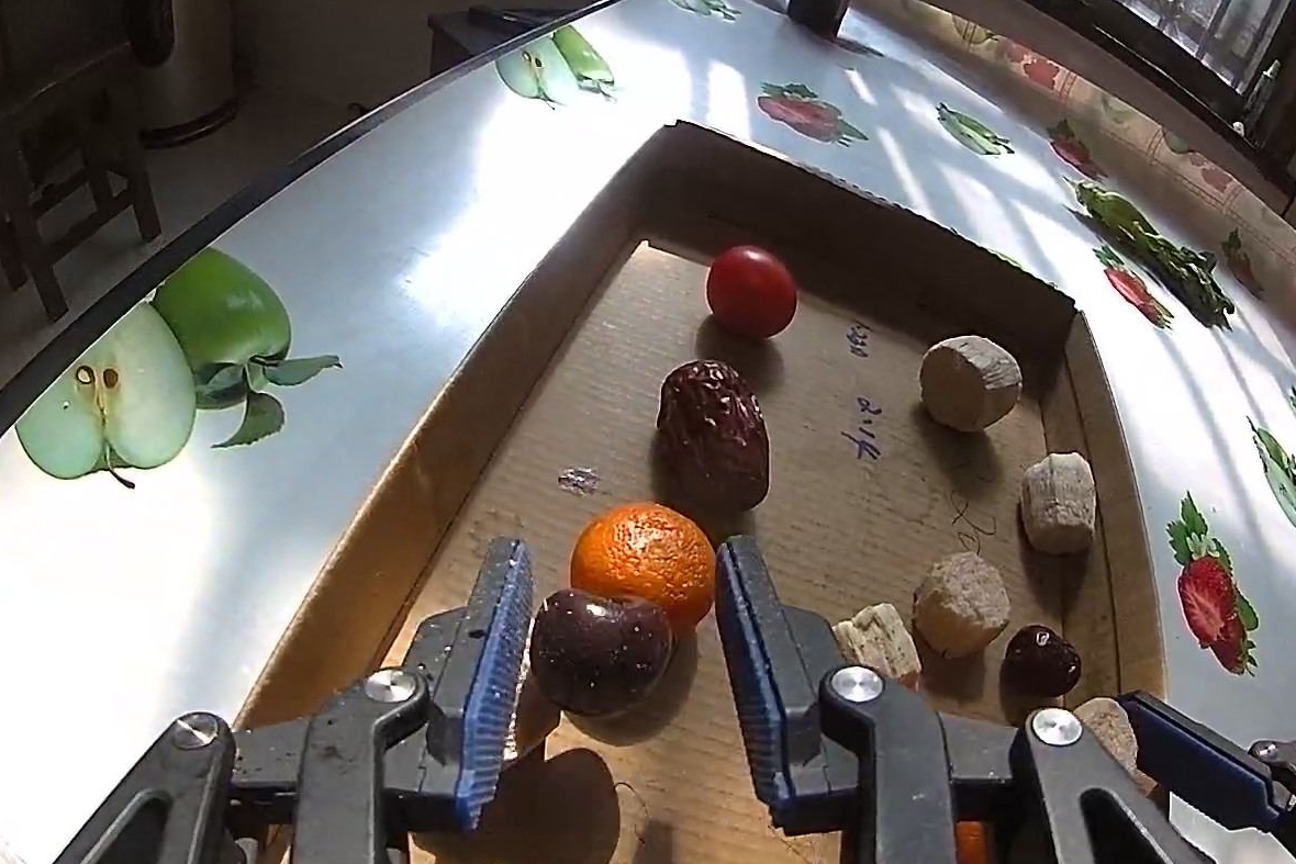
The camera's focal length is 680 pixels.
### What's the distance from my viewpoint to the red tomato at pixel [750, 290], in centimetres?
22.0

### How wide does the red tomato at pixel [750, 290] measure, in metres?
0.034

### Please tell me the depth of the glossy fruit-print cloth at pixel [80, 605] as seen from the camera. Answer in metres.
0.118

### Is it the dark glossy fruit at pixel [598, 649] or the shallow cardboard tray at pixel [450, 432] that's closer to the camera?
dark glossy fruit

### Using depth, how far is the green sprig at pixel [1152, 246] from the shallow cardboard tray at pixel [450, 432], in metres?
0.551

